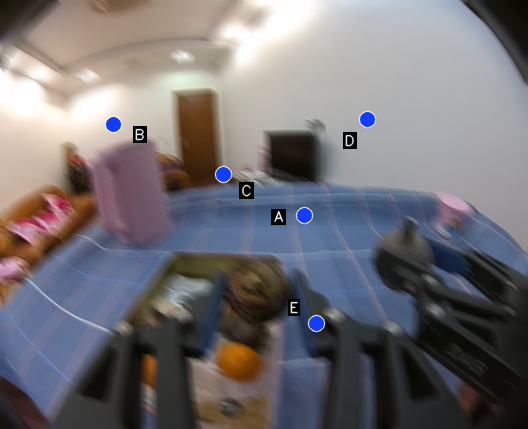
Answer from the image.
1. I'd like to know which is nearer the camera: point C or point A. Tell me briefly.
Point A is closest.
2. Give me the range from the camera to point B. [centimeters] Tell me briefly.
It's 292.1 cm away.
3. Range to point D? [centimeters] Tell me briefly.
Somewhere near 112.1 cm.
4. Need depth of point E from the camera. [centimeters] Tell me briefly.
It's 7.4 cm away.
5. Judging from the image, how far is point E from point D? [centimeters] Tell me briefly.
approx 150.2 cm
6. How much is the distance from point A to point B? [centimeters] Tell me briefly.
It comes to 444.6 cm.
